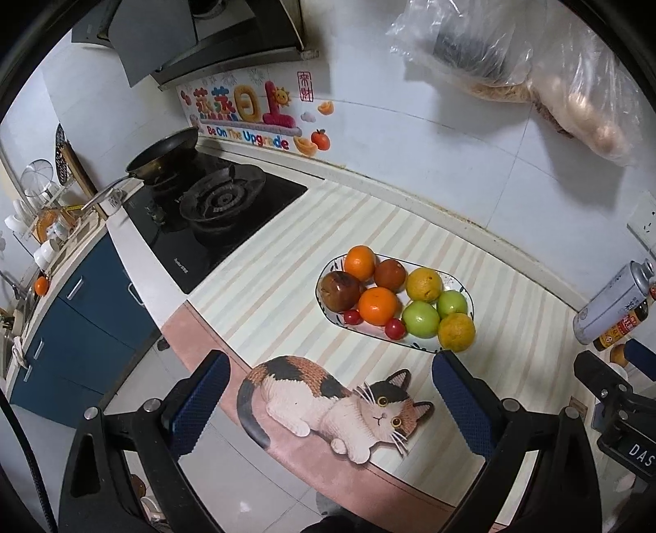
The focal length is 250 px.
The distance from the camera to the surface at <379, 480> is 273 mm.
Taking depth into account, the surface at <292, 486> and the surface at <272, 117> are 1399 mm apart.
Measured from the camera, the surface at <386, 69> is 335 mm away.
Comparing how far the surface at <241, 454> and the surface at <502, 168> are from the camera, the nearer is the surface at <502, 168>.
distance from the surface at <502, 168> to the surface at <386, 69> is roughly 279 mm
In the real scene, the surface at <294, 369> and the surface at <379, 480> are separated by 224 mm, point to point.
